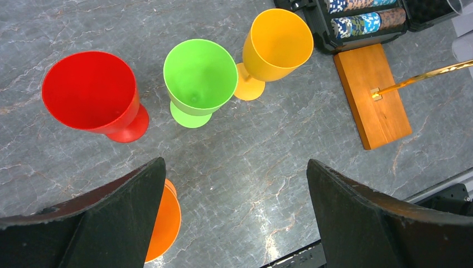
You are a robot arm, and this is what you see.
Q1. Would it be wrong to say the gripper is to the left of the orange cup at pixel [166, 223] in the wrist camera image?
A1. yes

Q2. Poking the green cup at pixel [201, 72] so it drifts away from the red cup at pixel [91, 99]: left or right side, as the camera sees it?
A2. left

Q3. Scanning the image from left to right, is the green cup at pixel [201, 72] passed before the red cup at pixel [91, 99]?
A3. no

